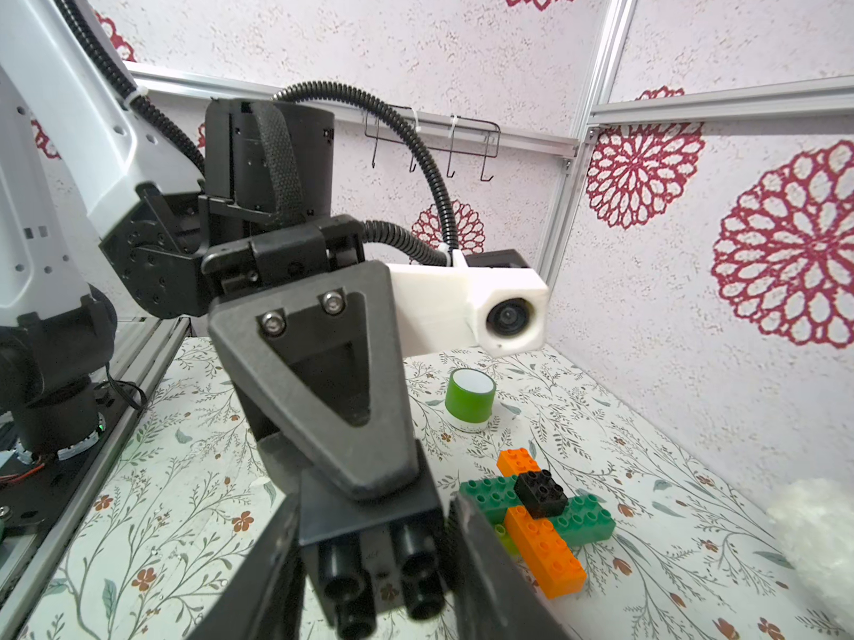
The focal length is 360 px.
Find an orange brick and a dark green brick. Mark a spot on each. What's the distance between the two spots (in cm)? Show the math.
Orange brick: pixel (555, 567), depth ≈ 28.5 cm
Dark green brick: pixel (584, 525), depth ≈ 32.4 cm
Gap in the image plane ≈ 4.6 cm
Depth gap = 32.4 − 28.5 = 3.9 cm
Distance = √(gap in the image plane² + depth gap²) = √(4.6² + 3.9²) = 6.0 cm
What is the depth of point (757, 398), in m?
0.45
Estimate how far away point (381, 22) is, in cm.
57.4
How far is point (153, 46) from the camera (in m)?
0.53
